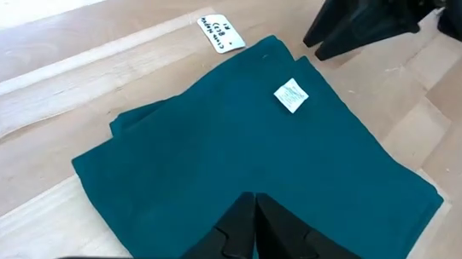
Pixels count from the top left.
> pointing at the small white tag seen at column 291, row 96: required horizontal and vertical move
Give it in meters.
0.055 to the right / 0.017 up
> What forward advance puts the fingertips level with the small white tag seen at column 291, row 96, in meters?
0.189
